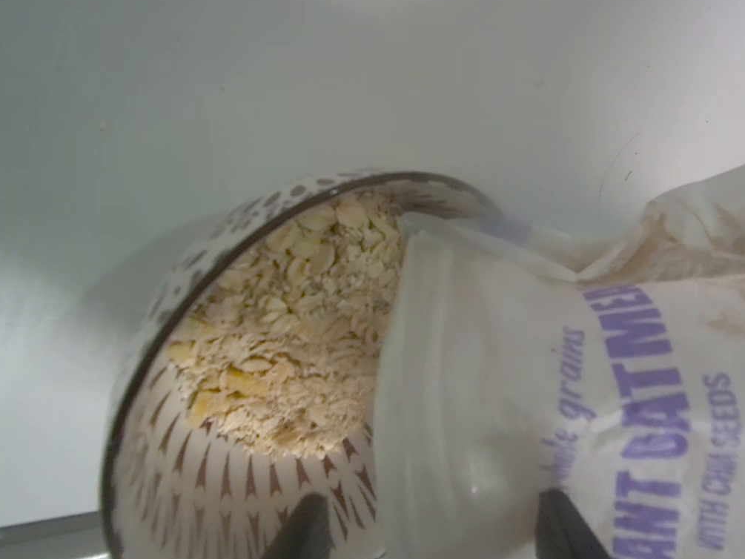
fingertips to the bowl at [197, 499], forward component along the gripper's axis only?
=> 2.4 centimetres.
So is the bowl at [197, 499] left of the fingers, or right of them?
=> Left.
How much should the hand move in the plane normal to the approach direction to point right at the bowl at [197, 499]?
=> Left 6.1 centimetres and down 2.8 centimetres.
